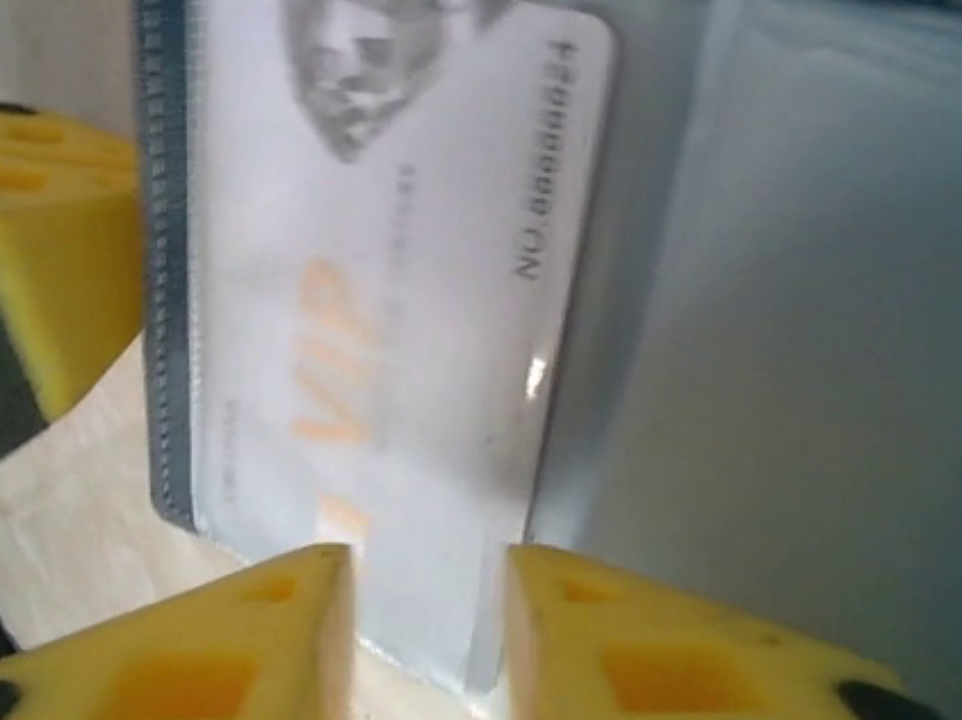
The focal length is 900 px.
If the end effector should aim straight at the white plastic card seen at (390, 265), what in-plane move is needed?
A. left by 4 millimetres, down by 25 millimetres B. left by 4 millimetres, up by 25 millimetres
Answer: B. left by 4 millimetres, up by 25 millimetres
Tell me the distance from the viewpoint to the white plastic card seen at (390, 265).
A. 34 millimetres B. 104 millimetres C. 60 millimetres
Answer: B. 104 millimetres
